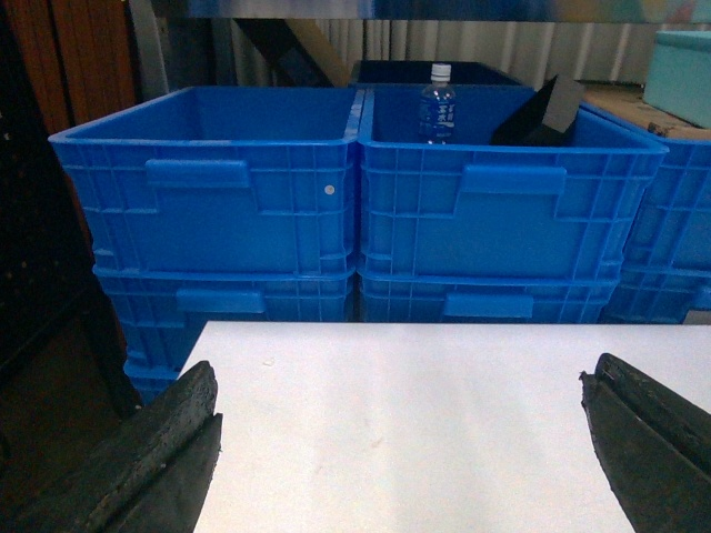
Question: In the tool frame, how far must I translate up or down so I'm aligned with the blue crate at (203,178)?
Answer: 7.5cm down

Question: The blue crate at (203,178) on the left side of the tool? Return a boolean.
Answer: true

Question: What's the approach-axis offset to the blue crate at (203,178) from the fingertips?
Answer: 36.3cm

